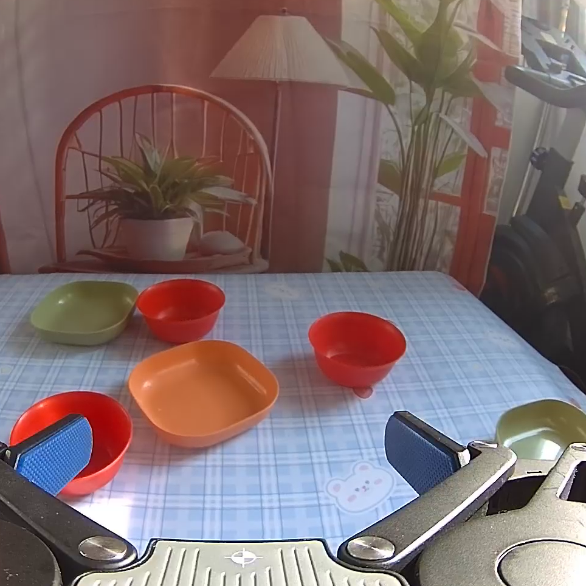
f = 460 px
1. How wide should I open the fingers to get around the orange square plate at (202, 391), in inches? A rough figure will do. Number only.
6
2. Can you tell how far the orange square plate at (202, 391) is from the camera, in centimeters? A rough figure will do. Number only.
50
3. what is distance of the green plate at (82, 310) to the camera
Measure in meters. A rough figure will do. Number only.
0.65
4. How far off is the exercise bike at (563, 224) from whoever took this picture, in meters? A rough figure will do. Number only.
0.76
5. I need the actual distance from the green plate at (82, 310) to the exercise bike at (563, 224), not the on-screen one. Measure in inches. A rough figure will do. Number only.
37
